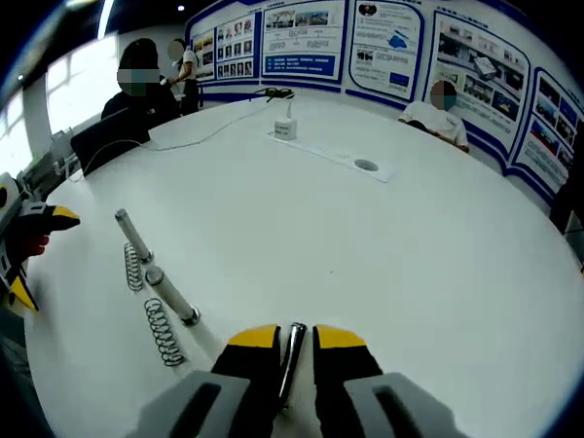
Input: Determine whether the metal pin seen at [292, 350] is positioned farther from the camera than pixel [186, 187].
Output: No.
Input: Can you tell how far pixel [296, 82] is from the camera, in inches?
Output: 80.9 inches.
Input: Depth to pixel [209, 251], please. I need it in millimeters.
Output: 174 millimeters.
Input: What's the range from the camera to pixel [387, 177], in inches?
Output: 11.5 inches.
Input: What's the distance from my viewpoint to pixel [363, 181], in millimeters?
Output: 277 millimeters.
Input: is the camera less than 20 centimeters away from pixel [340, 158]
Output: No.
